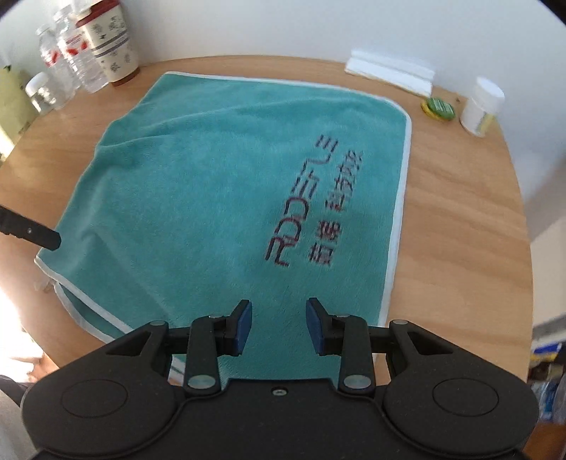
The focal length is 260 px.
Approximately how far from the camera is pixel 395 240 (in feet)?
0.629

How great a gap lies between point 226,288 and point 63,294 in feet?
0.560

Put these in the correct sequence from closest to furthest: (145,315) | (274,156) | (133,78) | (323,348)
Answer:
(323,348) → (145,315) → (274,156) → (133,78)

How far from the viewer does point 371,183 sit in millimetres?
213

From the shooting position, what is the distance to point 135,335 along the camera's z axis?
0.073m

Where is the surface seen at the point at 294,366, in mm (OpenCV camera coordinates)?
(4, 77, 158)

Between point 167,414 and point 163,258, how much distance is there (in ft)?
0.559

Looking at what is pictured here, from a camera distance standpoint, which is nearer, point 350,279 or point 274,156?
point 350,279

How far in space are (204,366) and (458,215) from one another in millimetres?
231

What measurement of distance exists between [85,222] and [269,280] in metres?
0.205

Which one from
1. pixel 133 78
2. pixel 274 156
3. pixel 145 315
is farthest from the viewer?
pixel 133 78

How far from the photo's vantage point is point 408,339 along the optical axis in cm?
7.4

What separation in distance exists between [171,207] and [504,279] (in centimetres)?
30.2

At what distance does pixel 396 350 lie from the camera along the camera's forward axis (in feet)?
0.248

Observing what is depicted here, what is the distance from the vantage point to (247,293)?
179 mm

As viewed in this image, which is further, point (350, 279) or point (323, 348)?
point (350, 279)

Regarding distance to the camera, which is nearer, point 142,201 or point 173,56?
point 142,201

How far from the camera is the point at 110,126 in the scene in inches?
10.55

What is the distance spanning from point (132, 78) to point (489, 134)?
0.591 metres

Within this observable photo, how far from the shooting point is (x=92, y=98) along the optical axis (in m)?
0.358

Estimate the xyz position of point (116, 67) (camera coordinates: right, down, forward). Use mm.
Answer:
(-309, -326, 318)

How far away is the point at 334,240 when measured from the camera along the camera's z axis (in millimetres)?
193

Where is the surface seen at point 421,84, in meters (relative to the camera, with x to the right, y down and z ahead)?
(0.179, -0.217, 0.270)
